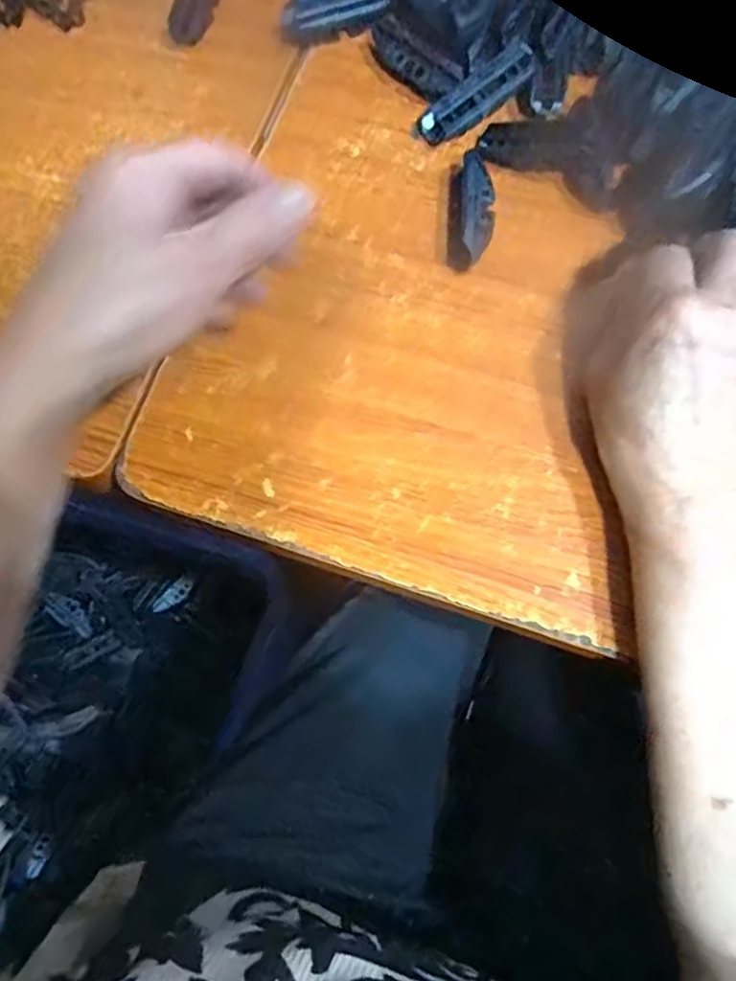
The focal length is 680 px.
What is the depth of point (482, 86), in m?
0.40
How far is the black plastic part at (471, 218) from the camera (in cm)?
38.2
